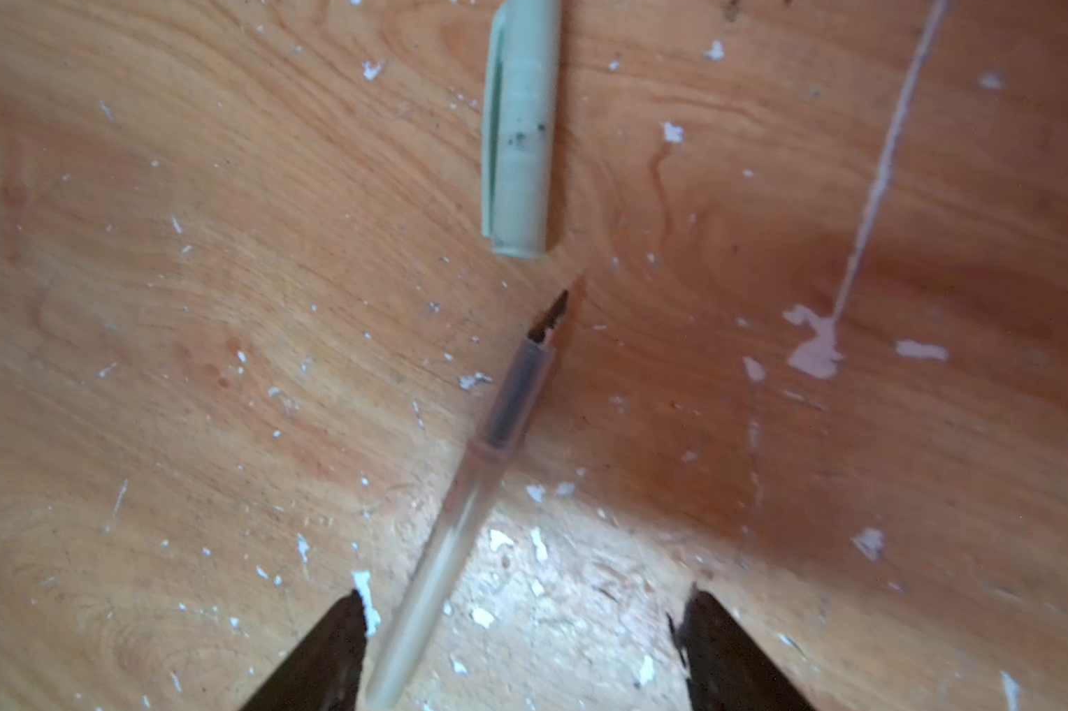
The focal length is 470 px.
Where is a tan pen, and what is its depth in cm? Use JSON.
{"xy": [496, 440], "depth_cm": 11.8}
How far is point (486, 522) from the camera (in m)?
0.13
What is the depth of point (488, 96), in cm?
11.3
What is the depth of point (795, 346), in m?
0.11
